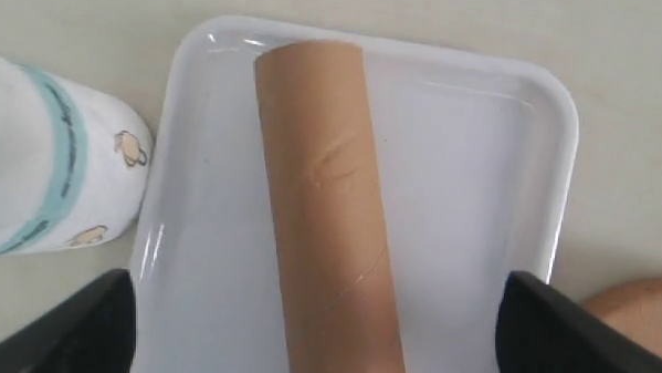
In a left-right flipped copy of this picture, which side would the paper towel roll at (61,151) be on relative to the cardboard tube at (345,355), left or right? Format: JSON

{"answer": "right"}

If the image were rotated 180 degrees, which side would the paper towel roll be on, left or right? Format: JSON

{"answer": "right"}

